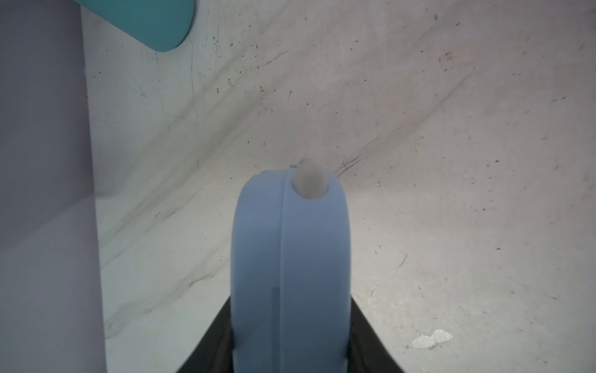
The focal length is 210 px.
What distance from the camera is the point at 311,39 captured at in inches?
8.43

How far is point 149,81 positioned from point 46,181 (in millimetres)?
238

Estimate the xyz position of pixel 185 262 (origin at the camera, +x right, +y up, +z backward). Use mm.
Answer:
(-148, -102, -289)

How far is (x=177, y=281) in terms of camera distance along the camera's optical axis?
297mm

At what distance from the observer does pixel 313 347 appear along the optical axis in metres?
0.066

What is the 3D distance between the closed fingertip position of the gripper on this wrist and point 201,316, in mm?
249

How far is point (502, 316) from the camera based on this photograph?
16.0 cm

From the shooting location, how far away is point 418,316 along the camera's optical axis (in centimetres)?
18.2

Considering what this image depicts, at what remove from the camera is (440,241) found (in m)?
0.174

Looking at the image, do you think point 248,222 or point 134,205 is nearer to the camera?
point 248,222

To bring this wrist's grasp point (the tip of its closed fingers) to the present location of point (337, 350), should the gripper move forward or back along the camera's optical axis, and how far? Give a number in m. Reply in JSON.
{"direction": "back", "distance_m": 0.028}

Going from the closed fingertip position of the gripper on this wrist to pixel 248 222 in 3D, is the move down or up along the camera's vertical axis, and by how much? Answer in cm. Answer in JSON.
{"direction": "up", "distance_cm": 3.9}

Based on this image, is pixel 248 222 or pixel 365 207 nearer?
pixel 248 222

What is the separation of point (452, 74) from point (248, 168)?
0.208 metres

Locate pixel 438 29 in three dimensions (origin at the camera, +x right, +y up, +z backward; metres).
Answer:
(0.120, 0.119, -0.172)

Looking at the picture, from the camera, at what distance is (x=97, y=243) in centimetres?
38.3

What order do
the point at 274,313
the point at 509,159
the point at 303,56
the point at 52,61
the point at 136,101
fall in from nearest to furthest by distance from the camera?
the point at 274,313
the point at 509,159
the point at 303,56
the point at 136,101
the point at 52,61

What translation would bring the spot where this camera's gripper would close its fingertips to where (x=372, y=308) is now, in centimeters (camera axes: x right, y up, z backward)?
(7.4, -5.9, -10.1)

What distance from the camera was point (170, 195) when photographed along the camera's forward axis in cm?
29.8

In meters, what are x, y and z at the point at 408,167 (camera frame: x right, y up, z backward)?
(0.101, 0.014, -0.182)

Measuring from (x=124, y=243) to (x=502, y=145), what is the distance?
1.597ft

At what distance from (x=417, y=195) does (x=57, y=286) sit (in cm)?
53.8

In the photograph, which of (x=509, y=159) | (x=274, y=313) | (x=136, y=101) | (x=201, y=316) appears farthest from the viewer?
(x=136, y=101)

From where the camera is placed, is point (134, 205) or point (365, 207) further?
point (134, 205)

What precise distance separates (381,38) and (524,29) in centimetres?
9.8

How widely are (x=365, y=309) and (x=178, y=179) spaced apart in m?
0.273

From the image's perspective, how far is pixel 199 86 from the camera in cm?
27.3
